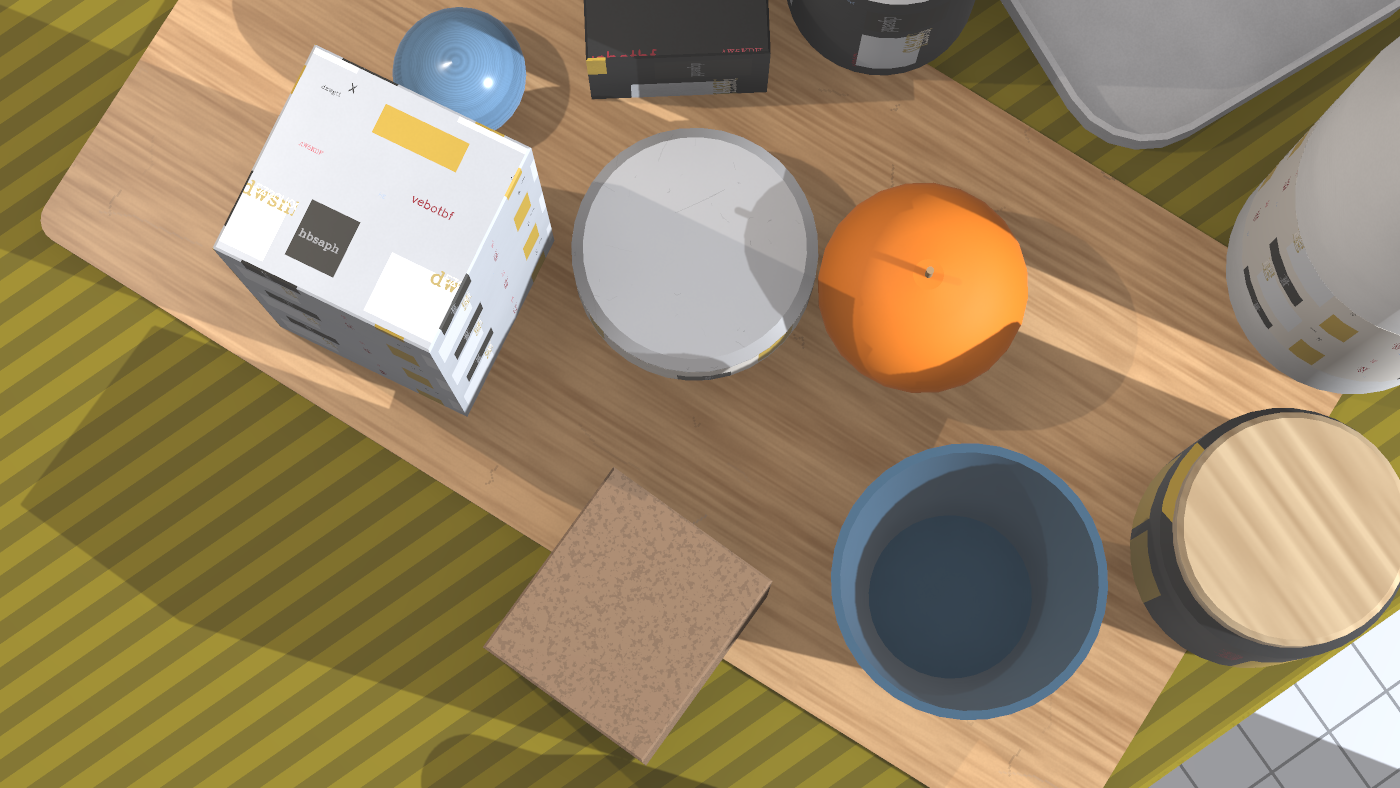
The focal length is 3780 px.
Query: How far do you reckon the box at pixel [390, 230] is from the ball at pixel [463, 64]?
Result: My estimate is 0.16 m.
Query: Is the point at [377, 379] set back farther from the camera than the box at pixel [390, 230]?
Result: yes
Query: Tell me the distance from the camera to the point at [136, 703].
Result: About 1.32 m from the camera.
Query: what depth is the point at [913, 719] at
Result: 1.32 m.
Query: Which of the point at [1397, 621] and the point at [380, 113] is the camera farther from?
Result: The point at [1397, 621], by depth.
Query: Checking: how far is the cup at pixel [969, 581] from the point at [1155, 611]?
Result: My estimate is 0.07 m.
